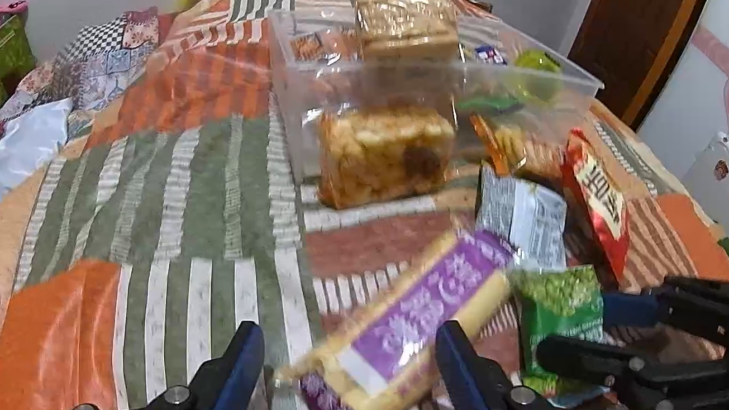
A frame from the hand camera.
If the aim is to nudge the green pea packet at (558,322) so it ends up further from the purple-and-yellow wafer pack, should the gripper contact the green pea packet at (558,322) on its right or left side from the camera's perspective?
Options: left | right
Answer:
left
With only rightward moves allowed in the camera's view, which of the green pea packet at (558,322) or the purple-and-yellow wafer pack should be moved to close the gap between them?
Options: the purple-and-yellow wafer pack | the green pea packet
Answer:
the purple-and-yellow wafer pack
